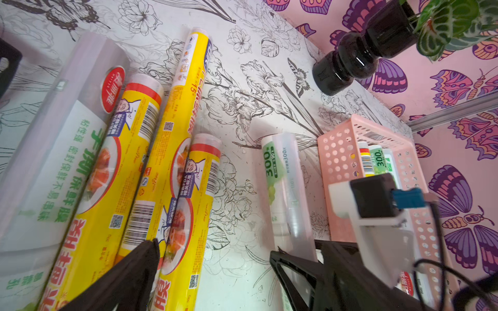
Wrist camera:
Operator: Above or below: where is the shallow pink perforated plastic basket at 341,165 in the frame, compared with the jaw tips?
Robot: Above.
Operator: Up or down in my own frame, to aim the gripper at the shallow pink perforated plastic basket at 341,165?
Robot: Down.
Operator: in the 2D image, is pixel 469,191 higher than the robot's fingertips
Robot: Yes.
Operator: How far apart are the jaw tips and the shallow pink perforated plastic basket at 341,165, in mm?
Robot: 288 millimeters.
